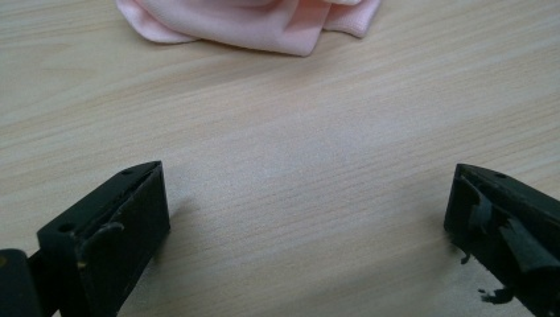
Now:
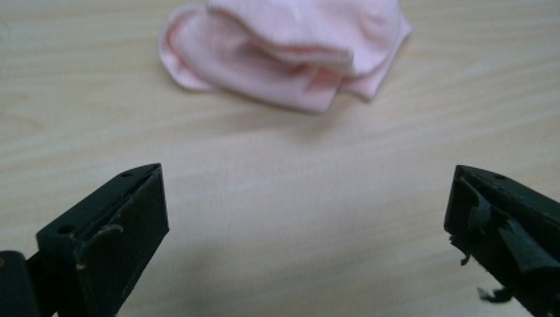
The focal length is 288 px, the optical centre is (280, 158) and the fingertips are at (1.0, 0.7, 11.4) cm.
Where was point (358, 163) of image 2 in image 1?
[351, 105]
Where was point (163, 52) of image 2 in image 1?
[121, 3]
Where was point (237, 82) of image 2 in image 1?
[210, 30]
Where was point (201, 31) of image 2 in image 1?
out of view
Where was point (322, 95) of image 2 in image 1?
[306, 35]
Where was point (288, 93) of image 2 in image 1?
[266, 34]
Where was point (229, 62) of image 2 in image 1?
[198, 7]
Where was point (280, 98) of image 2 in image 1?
[258, 42]
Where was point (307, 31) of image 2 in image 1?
out of view
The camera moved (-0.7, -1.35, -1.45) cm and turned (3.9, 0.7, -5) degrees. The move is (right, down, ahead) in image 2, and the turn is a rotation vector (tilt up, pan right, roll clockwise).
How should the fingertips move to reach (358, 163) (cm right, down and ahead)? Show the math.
Same point in image 1: (351, 105)
Lens distortion: small
Without the rotation = (351, 105) rotated by (-3.9, -0.7, 5) degrees = (350, 131)
Shift in y = 131 - 163 = -32 px
Pixels from centre = 131 - 158 = -27 px
Depth = (focal length * move down - pixels from centre * move ahead) / shift = (288 * (-1.35) - (-27) * (-1.45)) / (-32) = (-388.8 - 39.15) / (-32) = -427.95 / (-32) = 13.4 cm
Right of the camera = (x - centre x) * depth / focal length = (358 - 280) * 13.4 / 288 = 3.6 cm
Down from the camera = (y - centre y) * depth / focal length = (163 - 158) * 13.4 / 288 = 0.2 cm
Offset = (right, down, depth) - fingertips = (3.6, 0.2, 13.4) - (1.0, 0.7, 11.4) = (2.6, -0.5, 2.0) cm
If I closed now, would that point be between the fingertips? no
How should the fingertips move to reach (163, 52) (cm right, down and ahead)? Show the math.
Same point in image 1: (121, 3)
Lens distortion: small
Without the rotation = (121, 3) rotated by (-3.9, -0.7, 5) degrees = (135, 14)
Shift in y = 14 - 52 = -38 px
Pixels from centre = 14 - 158 = -144 px
Depth = (focal length * move down - pixels from centre * move ahead) / shift = (288 * (-1.35) - (-144) * (-1.45)) / (-38) = (-388.8 - 208.8) / (-38) = -597.6 / (-38) = 15.7 cm
Right of the camera = (x - centre x) * depth / focal length = (163 - 280) * 15.7 / 288 = -6.4 cm
Down from the camera = (y - centre y) * depth / focal length = (52 - 158) * 15.7 / 288 = -5.8 cm
Offset = (right, down, depth) - fingertips = (-6.4, -5.8, 15.7) - (1.0, 0.7, 11.4) = (-7.4, -6.5, 4.3) cm
If I closed now, would that point be between the fingertips? no
